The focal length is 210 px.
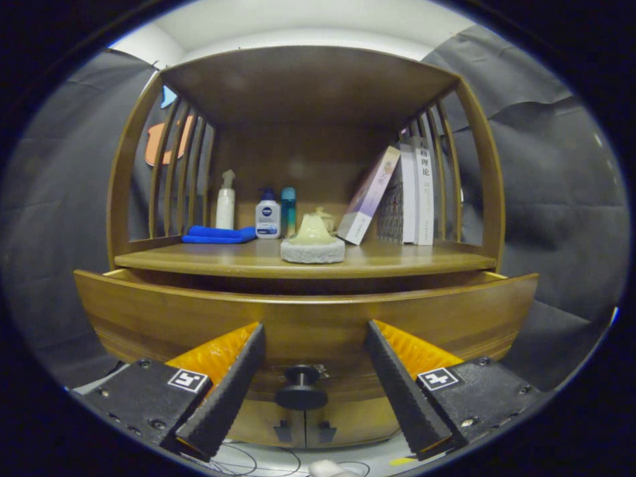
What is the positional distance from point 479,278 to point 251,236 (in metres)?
0.45

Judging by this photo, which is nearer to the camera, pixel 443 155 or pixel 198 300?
pixel 198 300

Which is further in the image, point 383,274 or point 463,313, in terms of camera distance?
point 383,274

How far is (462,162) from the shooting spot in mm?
754

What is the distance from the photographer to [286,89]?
341 mm

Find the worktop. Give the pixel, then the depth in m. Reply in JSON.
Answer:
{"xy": [417, 260], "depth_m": 0.249}

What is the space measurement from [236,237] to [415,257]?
33.1cm

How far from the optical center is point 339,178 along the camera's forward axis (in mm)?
551

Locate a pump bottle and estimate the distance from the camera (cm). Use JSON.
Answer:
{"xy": [226, 200], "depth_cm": 49.2}

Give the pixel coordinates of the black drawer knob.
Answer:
(301,390)

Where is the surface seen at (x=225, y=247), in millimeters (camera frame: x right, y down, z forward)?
(-161, 18, 349)

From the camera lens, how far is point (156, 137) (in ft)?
2.42

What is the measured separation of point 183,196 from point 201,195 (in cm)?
11.5

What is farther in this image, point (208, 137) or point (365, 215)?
point (208, 137)

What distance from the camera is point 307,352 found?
147 mm

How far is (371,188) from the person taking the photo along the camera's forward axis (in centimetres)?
39.2

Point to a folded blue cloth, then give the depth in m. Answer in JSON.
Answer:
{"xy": [218, 234], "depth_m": 0.404}

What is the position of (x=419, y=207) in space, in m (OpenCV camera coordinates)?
(0.202, -0.072, 0.392)

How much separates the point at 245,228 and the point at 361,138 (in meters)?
0.43

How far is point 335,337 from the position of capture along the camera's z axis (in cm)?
14.6

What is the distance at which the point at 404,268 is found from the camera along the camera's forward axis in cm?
21.6
